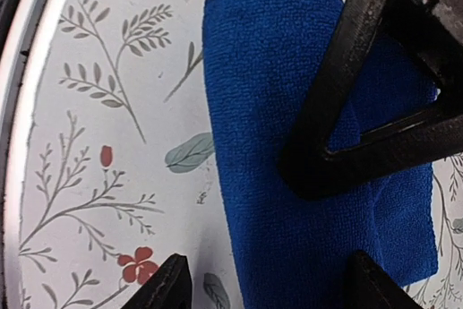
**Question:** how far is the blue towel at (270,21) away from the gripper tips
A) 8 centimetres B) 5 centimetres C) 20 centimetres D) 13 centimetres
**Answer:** A)

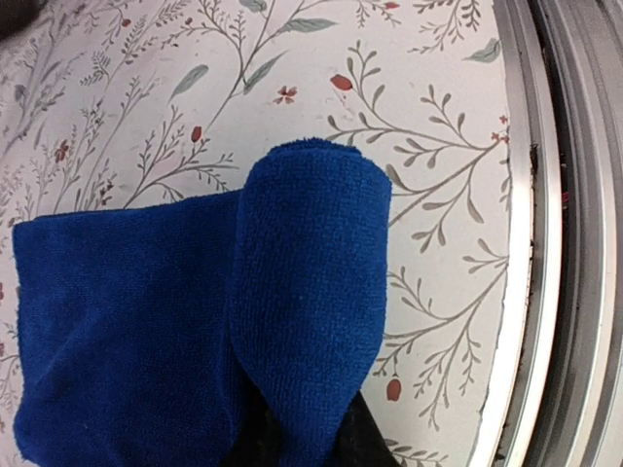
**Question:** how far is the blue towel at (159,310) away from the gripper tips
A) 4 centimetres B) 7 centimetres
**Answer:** B)

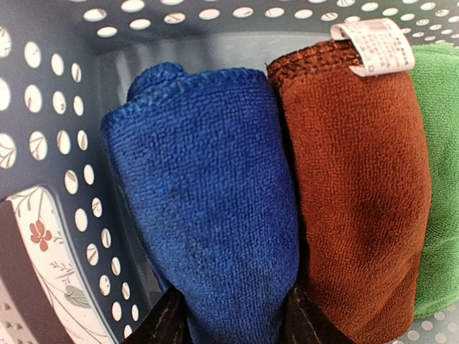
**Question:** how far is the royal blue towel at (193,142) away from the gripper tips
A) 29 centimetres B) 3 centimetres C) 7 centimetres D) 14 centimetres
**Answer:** C)

